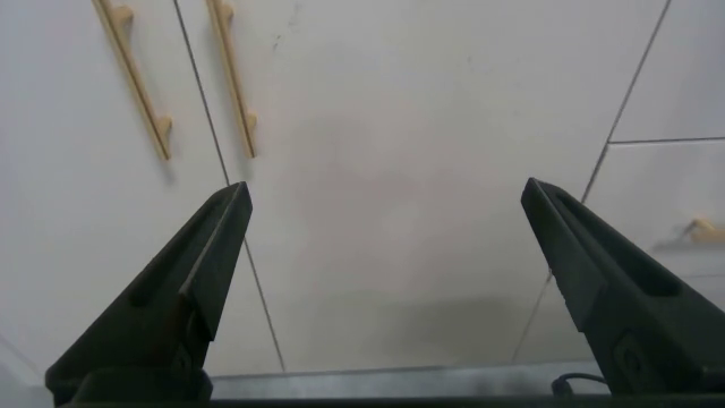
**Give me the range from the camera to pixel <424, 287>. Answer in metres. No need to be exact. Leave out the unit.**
0.50

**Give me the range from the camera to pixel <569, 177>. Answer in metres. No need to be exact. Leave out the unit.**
0.39

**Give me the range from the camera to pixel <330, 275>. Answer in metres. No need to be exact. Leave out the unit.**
0.47

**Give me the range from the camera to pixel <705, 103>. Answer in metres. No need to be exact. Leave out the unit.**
0.35

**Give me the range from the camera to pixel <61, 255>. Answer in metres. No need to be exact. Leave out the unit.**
0.42

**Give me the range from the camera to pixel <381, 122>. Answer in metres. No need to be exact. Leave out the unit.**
0.34

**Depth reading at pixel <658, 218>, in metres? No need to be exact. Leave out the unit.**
0.44

